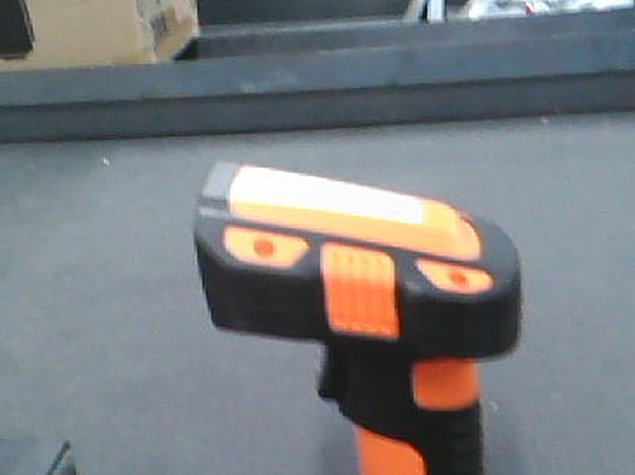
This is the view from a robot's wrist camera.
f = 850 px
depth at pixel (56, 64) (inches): 37.2
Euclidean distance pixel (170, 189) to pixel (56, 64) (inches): 10.3
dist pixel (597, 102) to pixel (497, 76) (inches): 4.0
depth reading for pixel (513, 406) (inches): 17.5
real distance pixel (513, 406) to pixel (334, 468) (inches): 4.0
